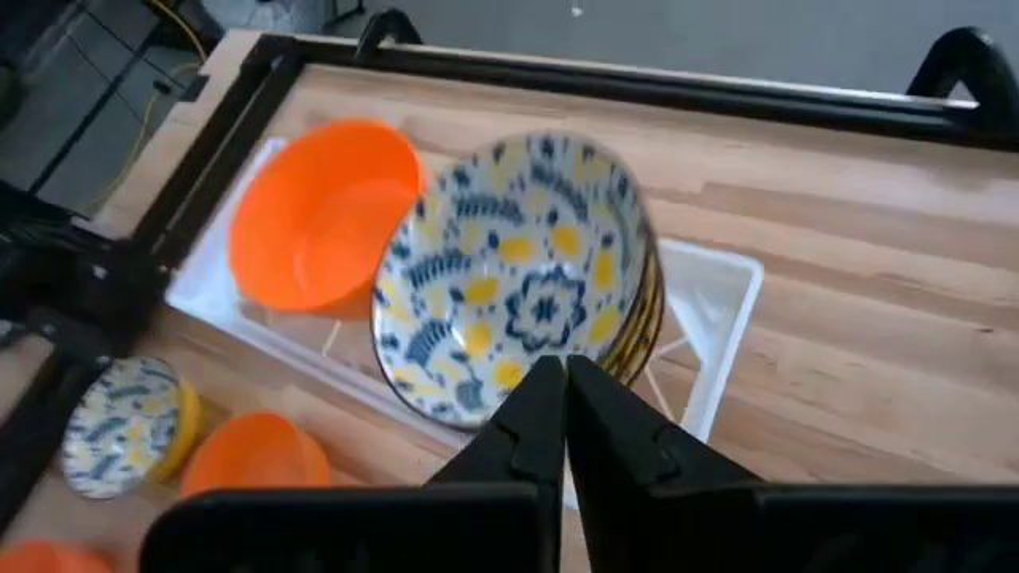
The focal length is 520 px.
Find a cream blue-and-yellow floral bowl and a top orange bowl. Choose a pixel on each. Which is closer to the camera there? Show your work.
Cream blue-and-yellow floral bowl: at (511, 269), depth ≈ 24.1 cm
Top orange bowl: at (330, 196), depth ≈ 33.1 cm
Comparison: 24.1 < 33.1
Answer: cream blue-and-yellow floral bowl
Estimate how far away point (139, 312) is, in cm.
55.7
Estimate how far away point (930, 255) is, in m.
0.369
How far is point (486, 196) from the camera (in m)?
0.241
